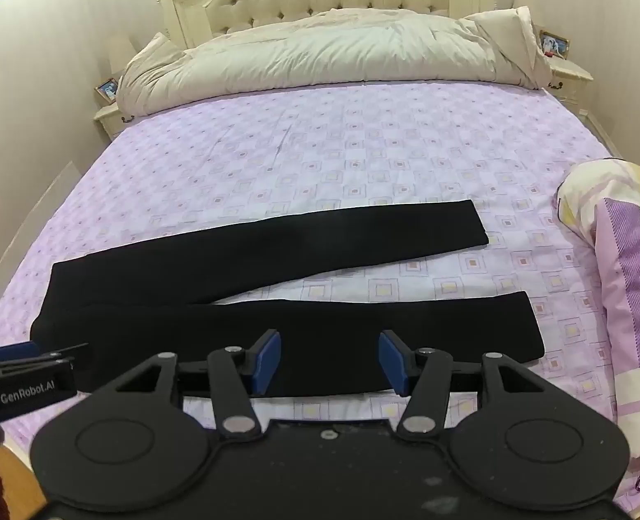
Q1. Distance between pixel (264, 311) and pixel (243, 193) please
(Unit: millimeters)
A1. 218 millimeters

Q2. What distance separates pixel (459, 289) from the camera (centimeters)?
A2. 25.7 centimeters

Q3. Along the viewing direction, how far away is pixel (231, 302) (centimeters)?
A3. 29.7 centimeters

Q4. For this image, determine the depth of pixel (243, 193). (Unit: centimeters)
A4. 43.0 centimeters

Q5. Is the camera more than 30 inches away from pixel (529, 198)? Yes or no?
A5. no

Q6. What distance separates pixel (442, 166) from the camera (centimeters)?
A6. 38.7 centimeters

